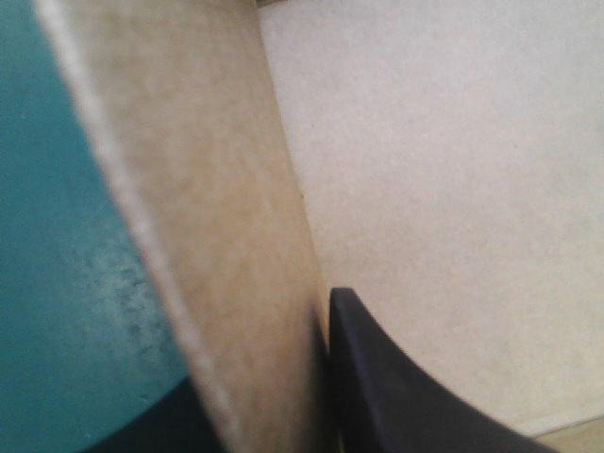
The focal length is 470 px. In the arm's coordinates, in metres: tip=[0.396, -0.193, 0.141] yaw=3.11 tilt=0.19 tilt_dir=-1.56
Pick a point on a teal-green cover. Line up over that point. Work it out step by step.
Teal-green cover: at (57, 284)
Where the gripper would land: (303, 263)
Gap right in the picture ≈ -0.094 m
Gap up in the picture ≈ -0.007 m
Picture right, in the arm's axes = (cos(yaw), sin(yaw)) = (cos(3.11), sin(3.11)) = (-1.000, 0.032)
Picture up, in the arm's axes = (-sin(yaw), cos(yaw)) = (-0.032, -1.000)
Move = gap right * picture right + gap up * picture up = -0.094 * (-1.000, 0.032) + (-0.007) * (-0.032, -1.000) = (0.094, 0.004) m
New position = tip + move = (0.396, -0.193) + (0.094, 0.004) = (0.490, -0.189) m
Distance to move = sqrt(0.094^2 + 0.004^2) = 0.094 m
Lined up before the move (within 0.02 m)? 0.094 >= 0.02, so no
